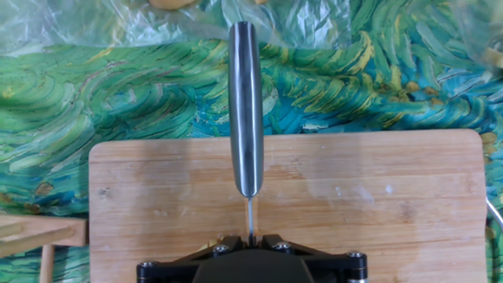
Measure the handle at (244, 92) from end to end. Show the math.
Physical size ≈ 11.0 cm
Edges: (242, 22), (248, 197)
Size in the image = sqrt((248 - 242)^2 + (197 - 22)^2) = 175 px
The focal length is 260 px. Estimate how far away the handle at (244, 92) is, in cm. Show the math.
Depth = focal length * physical size / size in the image = 260 * 11.0 / 175 = 16.3 cm
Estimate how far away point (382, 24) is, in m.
0.260
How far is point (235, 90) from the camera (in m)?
0.159
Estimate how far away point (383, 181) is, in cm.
24.4
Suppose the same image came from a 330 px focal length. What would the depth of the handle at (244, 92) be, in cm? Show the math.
Depth = focal length * physical size / size in the image = 330 * 11.0 / 175 = 20.7 cm
